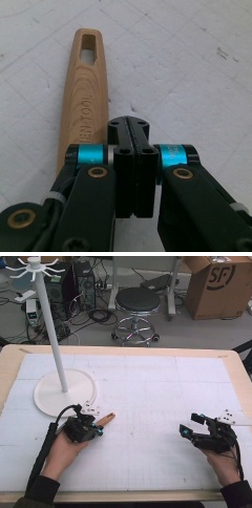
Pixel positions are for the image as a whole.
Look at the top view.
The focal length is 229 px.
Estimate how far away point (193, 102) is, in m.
0.13
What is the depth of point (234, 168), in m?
0.12
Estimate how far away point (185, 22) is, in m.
0.16
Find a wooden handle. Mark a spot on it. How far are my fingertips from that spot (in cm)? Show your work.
Where the fingertips would meet: at (123, 141), depth ≈ 11.4 cm
Wooden handle: at (85, 100), depth ≈ 11.1 cm
Ahead = object depth − fingertip depth = 11.1 − 11.4 = -0.3 cm
Right of the fingertips ≈ -1.9 cm
Down from the fingertips ≈ -2.0 cm
Distance = √(ahead² + right² + down²) = √((-0.3)² + (-1.9)² + (-2.0)²) = 2.8 cm
